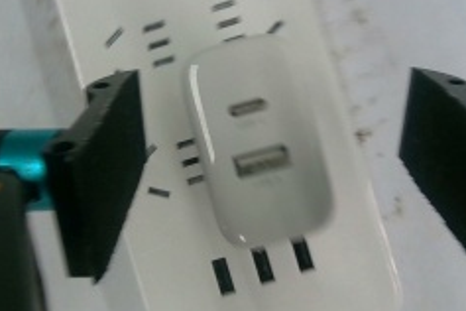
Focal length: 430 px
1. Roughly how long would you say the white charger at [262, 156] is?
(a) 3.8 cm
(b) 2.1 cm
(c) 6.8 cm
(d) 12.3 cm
(c)
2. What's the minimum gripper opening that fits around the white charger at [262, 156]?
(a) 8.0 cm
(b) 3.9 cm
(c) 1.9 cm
(b)
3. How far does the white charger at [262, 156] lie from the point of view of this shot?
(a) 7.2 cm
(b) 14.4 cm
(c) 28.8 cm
(b)
